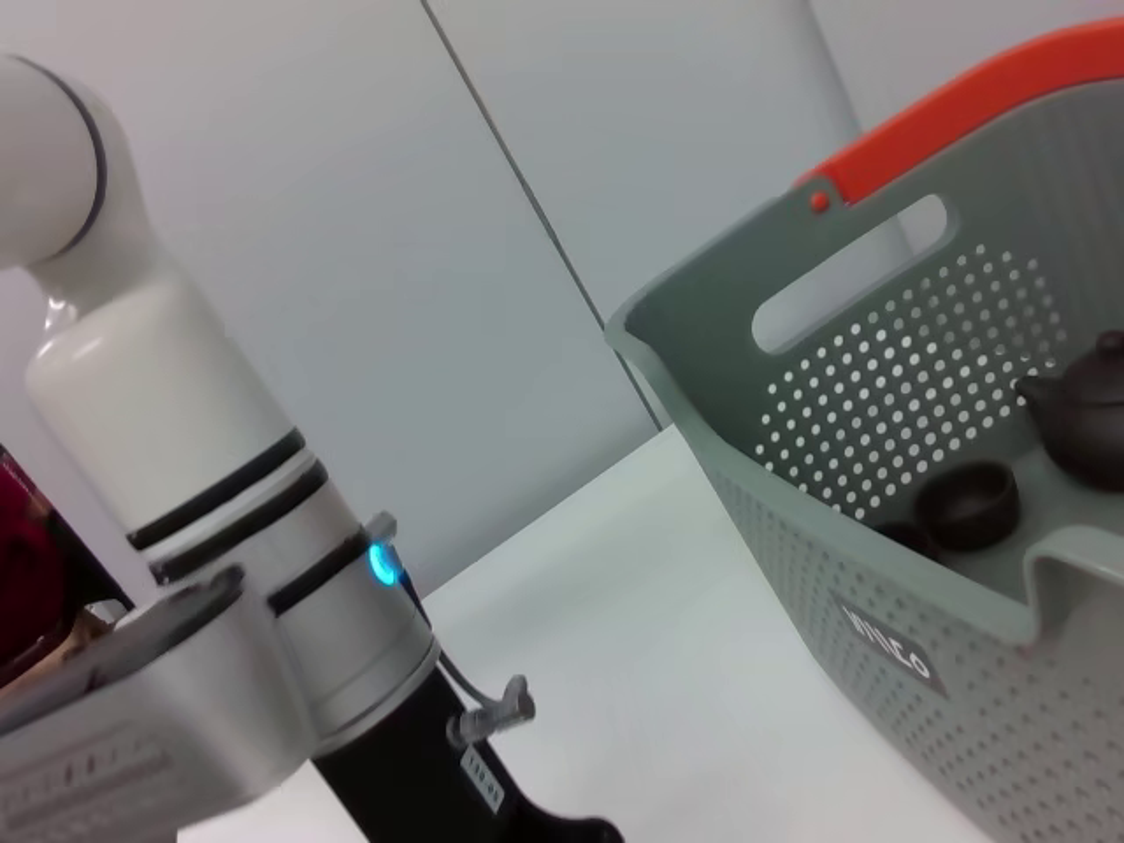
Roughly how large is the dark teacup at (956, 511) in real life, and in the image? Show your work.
Physical size: about 4.8 cm
Edges: (918, 525), (1018, 491)
Apparent size = sqrt((1018 - 918)^2 + (525 - 491)^2) = 106 px
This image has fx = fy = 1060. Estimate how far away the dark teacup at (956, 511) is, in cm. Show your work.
Depth = focal length * physical size / apparent size = 1060 * 4.8 / 106 = 48.0 cm
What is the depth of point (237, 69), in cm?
65.9
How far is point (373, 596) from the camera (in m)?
0.34
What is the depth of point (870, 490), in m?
0.52
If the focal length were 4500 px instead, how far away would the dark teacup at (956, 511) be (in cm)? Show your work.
Depth = focal length * physical size / apparent size = 4500 * 4.8 / 106 = 203.8 cm
